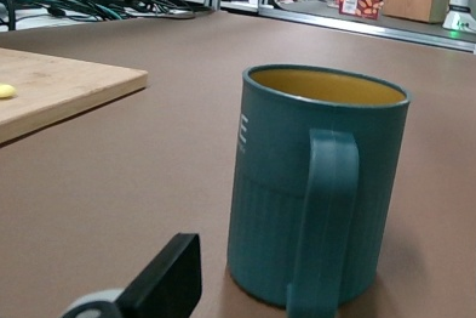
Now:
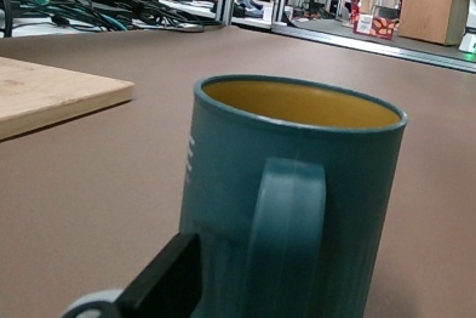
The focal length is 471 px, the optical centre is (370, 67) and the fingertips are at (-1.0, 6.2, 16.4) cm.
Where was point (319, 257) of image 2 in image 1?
[355, 202]
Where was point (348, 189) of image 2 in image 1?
[368, 153]
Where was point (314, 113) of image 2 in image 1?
[338, 94]
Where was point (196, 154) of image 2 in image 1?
[250, 129]
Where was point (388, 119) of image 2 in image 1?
[395, 97]
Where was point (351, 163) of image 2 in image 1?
[371, 133]
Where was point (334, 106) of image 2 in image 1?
[350, 87]
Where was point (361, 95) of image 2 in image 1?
[370, 78]
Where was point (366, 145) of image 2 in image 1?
[380, 118]
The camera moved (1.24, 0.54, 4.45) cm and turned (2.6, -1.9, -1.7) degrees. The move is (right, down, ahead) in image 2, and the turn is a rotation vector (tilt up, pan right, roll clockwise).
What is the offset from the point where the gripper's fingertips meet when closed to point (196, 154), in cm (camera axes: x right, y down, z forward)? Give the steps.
Match in image 1: (250, 129)
Lens distortion: small
With the camera's turn undone = (250, 129) rotated by (-2.6, 1.9, 1.7) degrees = (264, 147)
Disparity in x = 264 - 196 = 68 px
Pixels from centre = 264 - 370 = -106 px
Depth = (focal length * move right - pixels from centre * move ahead) / disparity = (471 * 1.24 - (-106) * 4.45) / 68 = (584.04 - (-471.7)) / 68 = 1055.74 / 68 = 15.5 cm
Right of the camera = (x - centre x) * depth / focal length = (196 - 370) * 15.5 / 471 = -5.7 cm
Down from the camera = (y - centre y) * depth / focal length = (154 - 67) * 15.5 / 471 = 2.9 cm
From the fingertips = (right, down, depth) - fingertips = (-5.7, 2.9, 15.5) - (-1.0, 6.2, 16.4) = (-4.7, -3.3, -0.9) cm
Between the fingers? no
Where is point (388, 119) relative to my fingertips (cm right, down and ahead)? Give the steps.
Match in image 1: (395, 97)
Lens distortion: small
With the camera's turn undone = (395, 97) rotated by (-2.6, 1.9, 1.7) degrees = (410, 120)
Disparity in x = 410 - 388 = 22 px
Pixels from centre = 410 - 370 = 40 px
Depth = (focal length * move right - pixels from centre * move ahead) / disparity = (471 * 1.24 - 40 * 4.45) / 22 = (584.04 - 178) / 22 = 406.04 / 22 = 18.5 cm
Right of the camera = (x - centre x) * depth / focal length = (388 - 370) * 18.5 / 471 = 0.7 cm
Down from the camera = (y - centre y) * depth / focal length = (119 - 67) * 18.5 / 471 = 2.0 cm
From the fingertips = (right, down, depth) - fingertips = (0.7, 2.0, 18.5) - (-1.0, 6.2, 16.4) = (1.7, -4.2, 2.1) cm
Between the fingers? no
